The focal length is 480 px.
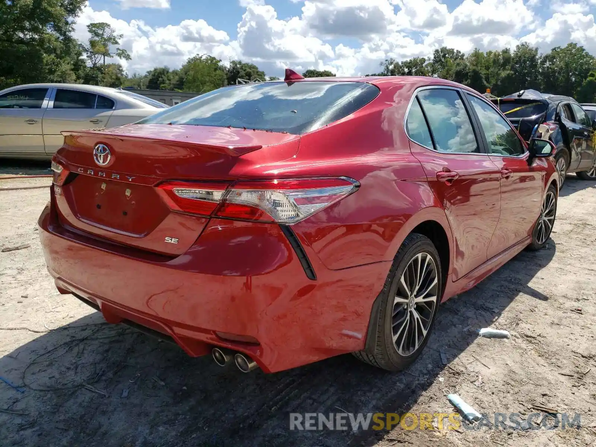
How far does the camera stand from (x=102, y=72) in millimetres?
78500

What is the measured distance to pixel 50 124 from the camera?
8.91 meters

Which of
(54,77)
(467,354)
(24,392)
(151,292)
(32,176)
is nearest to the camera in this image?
(151,292)

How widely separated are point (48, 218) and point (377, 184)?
1797 millimetres

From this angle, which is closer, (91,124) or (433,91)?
(433,91)

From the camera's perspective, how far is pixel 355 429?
7.49 ft

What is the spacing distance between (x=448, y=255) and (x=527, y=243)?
81.5 inches

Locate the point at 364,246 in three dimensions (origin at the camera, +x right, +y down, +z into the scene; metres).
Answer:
(0.30, 0.10, 2.19)

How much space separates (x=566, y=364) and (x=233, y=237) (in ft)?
7.43

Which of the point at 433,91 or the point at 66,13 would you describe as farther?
the point at 66,13

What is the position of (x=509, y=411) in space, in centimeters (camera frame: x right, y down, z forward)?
(107, 96, 244)

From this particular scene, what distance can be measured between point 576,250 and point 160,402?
15.5 ft

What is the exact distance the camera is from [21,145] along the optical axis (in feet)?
29.6

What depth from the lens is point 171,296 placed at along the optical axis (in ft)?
6.66

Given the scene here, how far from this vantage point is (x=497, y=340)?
3.19 m

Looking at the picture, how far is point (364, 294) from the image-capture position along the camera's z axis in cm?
225

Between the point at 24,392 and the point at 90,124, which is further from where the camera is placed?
the point at 90,124

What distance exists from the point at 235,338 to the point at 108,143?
1099 mm

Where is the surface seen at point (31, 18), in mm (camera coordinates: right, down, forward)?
(-13300, -10200, 23984)

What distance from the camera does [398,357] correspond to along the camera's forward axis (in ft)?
8.61

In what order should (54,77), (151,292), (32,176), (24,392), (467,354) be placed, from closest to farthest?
(151,292), (24,392), (467,354), (32,176), (54,77)

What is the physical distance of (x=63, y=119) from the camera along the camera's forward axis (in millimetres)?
8906

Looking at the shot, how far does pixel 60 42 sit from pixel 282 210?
110ft
